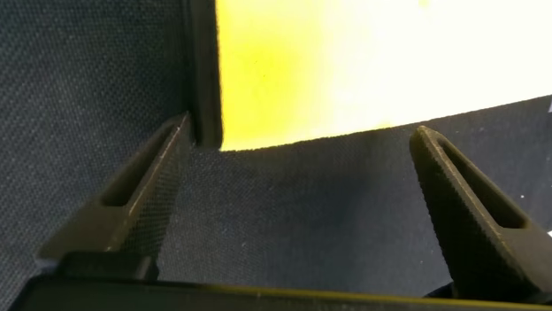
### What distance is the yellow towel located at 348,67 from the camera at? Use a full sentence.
The z-distance from the camera to the yellow towel located at 348,67 is 13.4 centimeters.

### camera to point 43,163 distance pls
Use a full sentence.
From where the picture was taken, point 43,163 is about 10.0 centimeters away.

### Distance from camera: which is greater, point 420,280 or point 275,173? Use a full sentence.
Comparing point 420,280 with point 275,173, the object at greater depth is point 420,280.

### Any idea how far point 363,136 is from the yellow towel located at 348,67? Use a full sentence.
The distance separating point 363,136 and the yellow towel located at 348,67 is roughly 4.4 centimeters.

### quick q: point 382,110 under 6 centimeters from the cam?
No

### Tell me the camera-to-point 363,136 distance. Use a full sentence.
Relative to the camera, point 363,136 sits at a depth of 16.3 centimeters.

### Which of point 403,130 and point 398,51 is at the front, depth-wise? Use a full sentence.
Comparing how far point 403,130 and point 398,51 are from the camera, the nearer is point 398,51.

